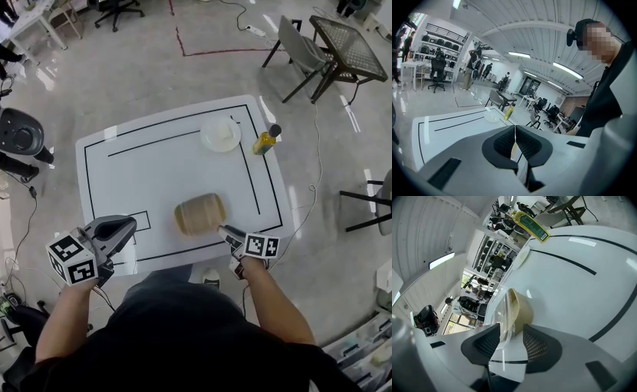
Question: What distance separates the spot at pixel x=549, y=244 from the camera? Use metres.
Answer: 0.171 m.

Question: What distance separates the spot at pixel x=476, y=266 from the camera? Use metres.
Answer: 3.294 m.

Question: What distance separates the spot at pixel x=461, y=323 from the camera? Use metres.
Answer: 4.040 m.

